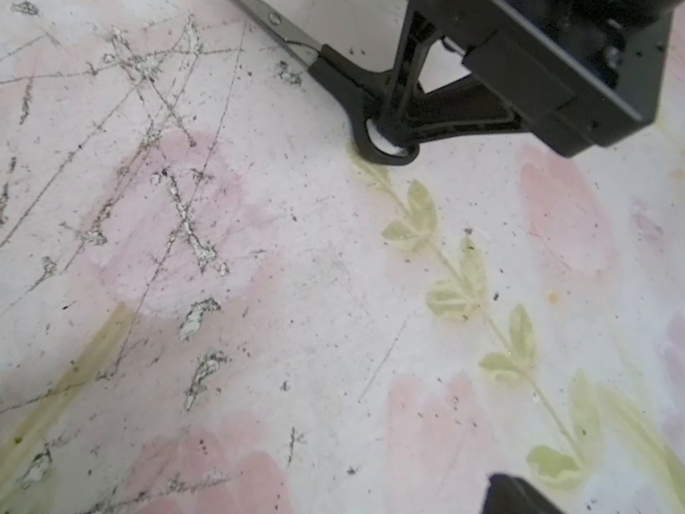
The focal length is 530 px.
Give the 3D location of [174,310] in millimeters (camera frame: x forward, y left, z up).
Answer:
(178, 59, -17)

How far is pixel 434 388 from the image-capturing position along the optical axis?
0.730ft

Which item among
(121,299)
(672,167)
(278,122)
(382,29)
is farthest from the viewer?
(672,167)

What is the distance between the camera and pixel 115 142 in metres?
0.182

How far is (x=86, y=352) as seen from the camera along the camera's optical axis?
160 mm

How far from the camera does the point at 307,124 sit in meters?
0.227

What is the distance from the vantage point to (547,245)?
27.7cm

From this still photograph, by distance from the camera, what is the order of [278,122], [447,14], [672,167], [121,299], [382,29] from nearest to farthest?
[447,14] → [121,299] → [278,122] → [382,29] → [672,167]

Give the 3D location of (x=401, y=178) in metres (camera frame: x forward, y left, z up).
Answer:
(0.244, -0.023, 0.034)

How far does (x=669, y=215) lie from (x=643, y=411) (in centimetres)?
11.0

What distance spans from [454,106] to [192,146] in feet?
0.347

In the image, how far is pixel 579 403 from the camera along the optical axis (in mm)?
257

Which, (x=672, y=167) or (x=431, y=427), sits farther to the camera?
(x=672, y=167)

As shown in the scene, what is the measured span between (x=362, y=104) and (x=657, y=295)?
0.585 ft

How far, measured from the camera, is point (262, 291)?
0.645 ft

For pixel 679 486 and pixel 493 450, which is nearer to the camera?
pixel 493 450

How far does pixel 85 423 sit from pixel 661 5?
19.5 cm

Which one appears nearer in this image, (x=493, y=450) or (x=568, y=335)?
(x=493, y=450)

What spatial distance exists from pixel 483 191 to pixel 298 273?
0.352ft

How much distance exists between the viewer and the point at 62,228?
0.165 meters

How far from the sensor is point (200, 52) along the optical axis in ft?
0.690

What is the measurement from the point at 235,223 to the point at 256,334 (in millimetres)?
40

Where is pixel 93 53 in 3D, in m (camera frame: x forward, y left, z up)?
(0.186, 0.097, 0.074)
